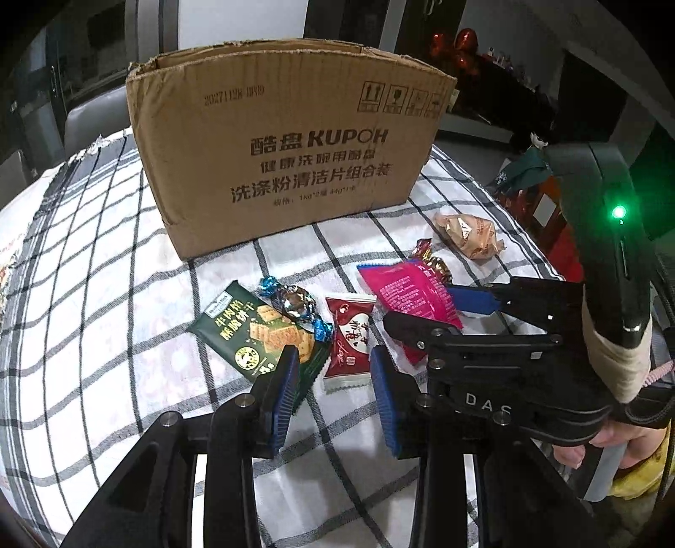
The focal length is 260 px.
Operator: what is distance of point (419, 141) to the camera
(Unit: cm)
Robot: Close to 19.0 centimeters.
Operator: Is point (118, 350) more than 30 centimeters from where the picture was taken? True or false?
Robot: False.
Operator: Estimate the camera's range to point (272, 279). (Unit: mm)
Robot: Somewhere near 179 millimeters.
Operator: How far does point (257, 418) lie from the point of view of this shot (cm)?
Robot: Around 7.3 centimeters.
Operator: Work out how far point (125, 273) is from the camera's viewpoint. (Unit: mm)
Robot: Around 173 millimeters.
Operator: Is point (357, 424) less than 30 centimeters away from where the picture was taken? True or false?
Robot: True.
